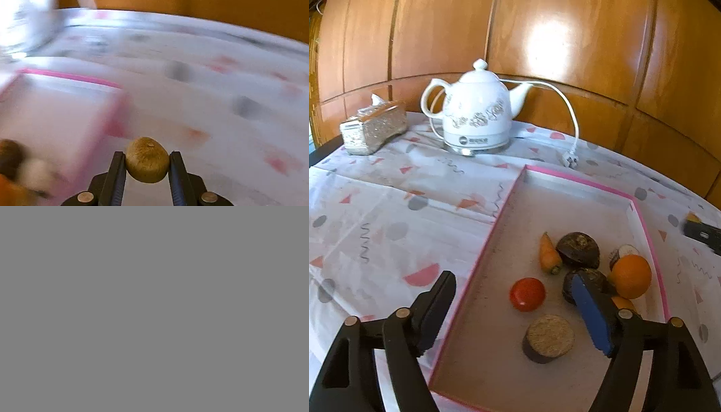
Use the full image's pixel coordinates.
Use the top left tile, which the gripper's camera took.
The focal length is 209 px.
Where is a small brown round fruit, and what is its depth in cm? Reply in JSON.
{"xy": [147, 164], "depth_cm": 10.7}
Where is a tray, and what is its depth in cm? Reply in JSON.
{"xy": [69, 78], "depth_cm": 26.0}
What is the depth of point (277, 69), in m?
0.28
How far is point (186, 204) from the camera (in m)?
0.07
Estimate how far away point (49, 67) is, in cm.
30.3
